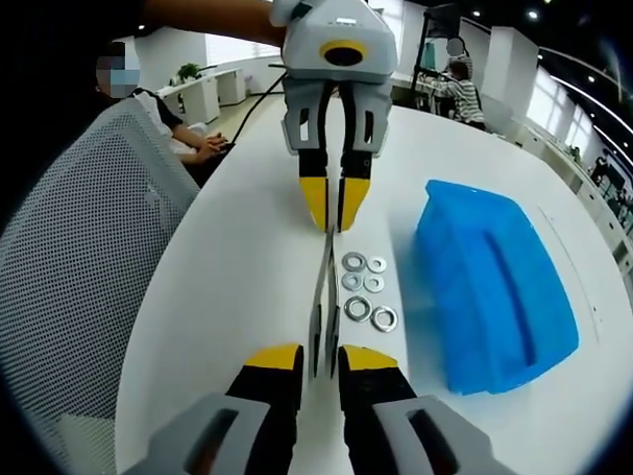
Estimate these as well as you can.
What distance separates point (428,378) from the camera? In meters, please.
0.109 meters
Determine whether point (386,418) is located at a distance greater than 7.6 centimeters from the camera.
no
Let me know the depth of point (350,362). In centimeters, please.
8.5 centimeters
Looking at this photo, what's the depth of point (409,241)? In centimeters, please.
18.9 centimeters
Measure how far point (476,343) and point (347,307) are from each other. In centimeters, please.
8.9 centimeters
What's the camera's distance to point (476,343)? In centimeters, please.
8.5 centimeters
